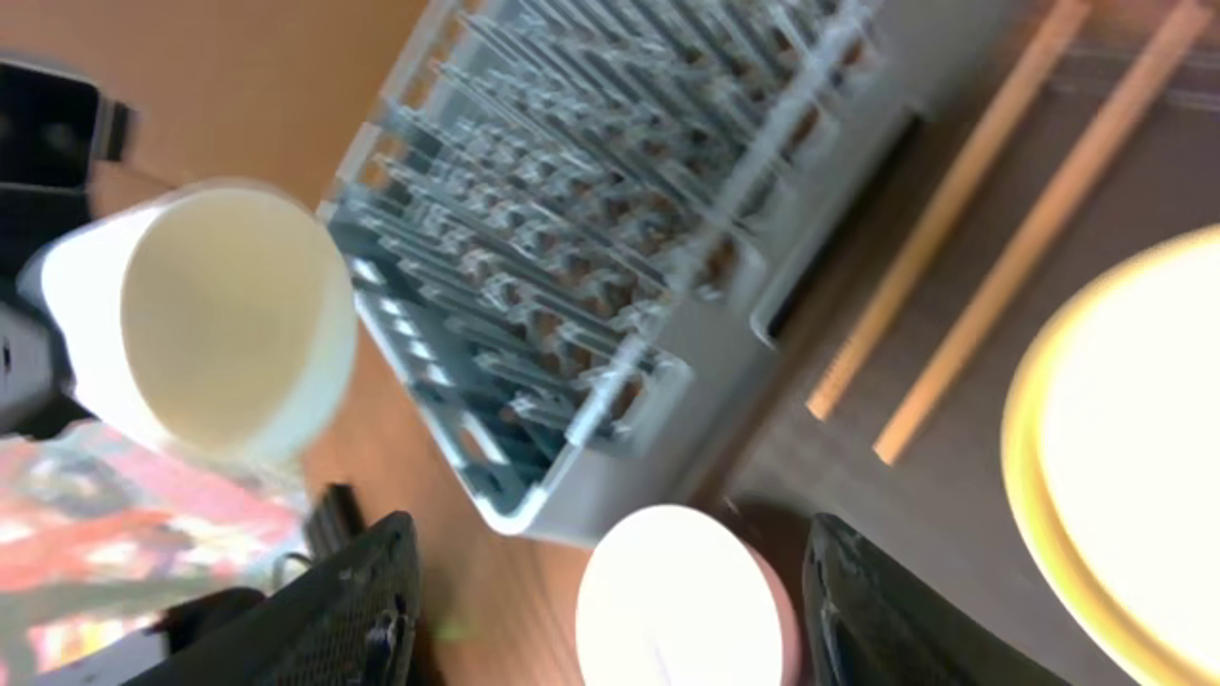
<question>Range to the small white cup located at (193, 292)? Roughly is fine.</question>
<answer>16 centimeters</answer>
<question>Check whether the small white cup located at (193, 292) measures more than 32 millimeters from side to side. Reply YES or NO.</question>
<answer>YES</answer>
